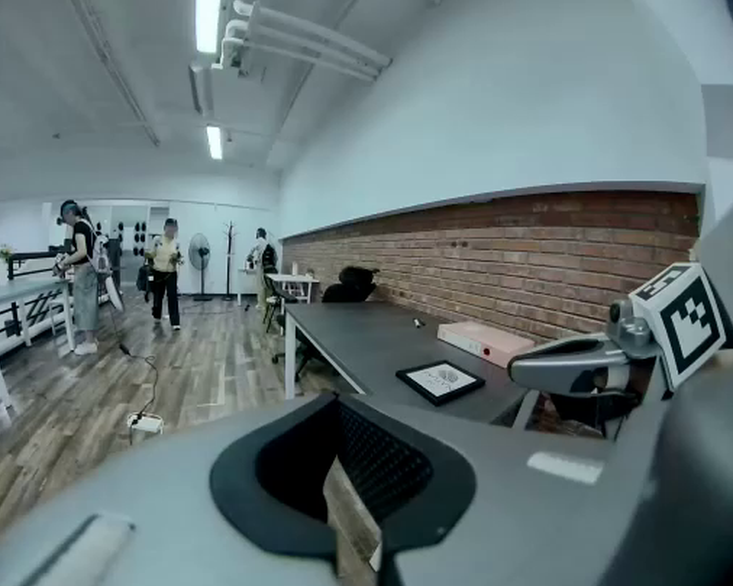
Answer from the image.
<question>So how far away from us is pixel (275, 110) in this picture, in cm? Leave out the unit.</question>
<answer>237</answer>
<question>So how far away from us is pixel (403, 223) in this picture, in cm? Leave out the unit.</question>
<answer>154</answer>
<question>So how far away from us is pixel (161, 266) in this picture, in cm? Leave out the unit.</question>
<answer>206</answer>
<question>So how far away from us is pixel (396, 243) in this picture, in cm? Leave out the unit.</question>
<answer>160</answer>
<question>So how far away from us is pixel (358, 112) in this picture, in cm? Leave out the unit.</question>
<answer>175</answer>
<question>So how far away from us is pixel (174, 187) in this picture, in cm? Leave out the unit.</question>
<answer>304</answer>
